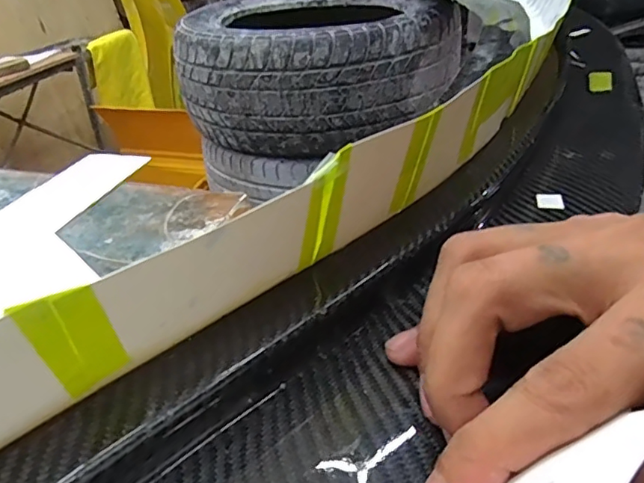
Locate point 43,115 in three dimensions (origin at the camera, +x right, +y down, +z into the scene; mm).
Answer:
(-962, -436, 1823)

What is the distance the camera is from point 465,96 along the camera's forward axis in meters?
0.233

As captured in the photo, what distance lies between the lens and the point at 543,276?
14.2cm

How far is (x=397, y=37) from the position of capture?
959mm

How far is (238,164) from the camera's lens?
1.116m

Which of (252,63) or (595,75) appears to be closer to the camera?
(595,75)

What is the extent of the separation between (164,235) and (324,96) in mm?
699

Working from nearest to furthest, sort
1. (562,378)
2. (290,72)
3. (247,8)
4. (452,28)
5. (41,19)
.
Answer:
(562,378) → (290,72) → (452,28) → (247,8) → (41,19)

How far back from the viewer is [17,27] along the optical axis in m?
1.731

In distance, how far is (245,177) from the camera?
3.661 feet

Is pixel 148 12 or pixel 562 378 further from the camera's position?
pixel 148 12

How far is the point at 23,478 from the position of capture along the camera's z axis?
0.429 ft

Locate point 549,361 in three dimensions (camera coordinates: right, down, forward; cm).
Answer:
(5.7, 3.0, 13.8)

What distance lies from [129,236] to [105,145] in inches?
71.66

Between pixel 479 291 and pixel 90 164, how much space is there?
0.360 metres

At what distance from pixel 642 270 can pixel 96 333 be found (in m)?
0.141

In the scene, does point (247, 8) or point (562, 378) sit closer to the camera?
point (562, 378)

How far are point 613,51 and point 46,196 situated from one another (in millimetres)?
509

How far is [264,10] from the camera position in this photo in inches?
53.12

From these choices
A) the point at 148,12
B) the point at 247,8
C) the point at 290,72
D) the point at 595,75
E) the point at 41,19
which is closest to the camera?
the point at 595,75

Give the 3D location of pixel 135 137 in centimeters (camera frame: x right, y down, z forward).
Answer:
(-57.3, -32.0, 162.8)

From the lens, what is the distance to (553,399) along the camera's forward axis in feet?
0.430

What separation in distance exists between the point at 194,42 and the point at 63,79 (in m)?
1.064
